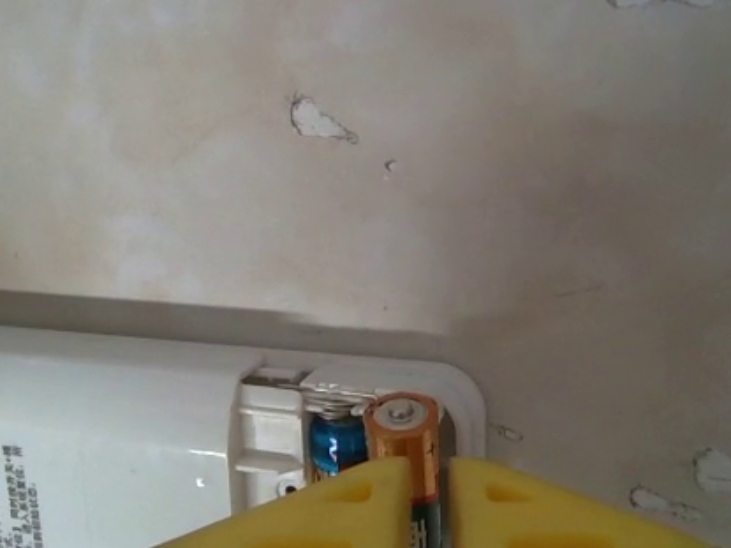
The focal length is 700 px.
How far back from the lens is the blue battery seen at (335, 443), in centimetres? Answer: 10.6
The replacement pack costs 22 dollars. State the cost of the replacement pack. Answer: The replacement pack costs 22 dollars.
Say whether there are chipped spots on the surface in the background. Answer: Yes, the surface has several chipped spots.
I want to know how far point (573, 311) is from the camera. Give it in centimetres. Answer: 10.3
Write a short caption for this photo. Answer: A yellow gripper reaches around a battery at the open compartment of a white remote.
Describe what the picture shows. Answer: A white device with an open battery compartment lies on a worn, chipped surface, with a blue battery inside and an orange-and-black one between two yellow gripper fingers.
does point (344, 34) sit further than 20 centimeters away from the lens
(Y/N) Answer: N
